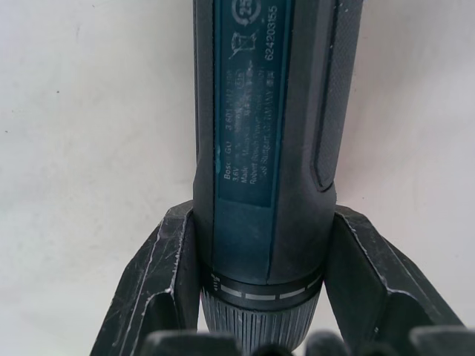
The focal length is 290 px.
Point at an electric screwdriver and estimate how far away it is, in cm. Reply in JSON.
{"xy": [274, 59], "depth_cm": 5.8}
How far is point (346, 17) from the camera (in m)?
0.060
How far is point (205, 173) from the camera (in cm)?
7.1
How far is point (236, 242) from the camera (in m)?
0.072
